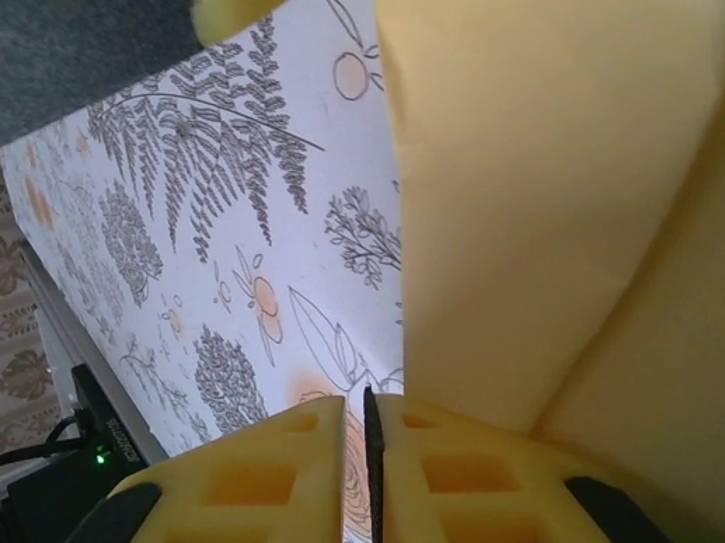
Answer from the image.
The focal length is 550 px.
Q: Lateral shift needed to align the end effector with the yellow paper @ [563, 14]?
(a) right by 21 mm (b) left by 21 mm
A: a
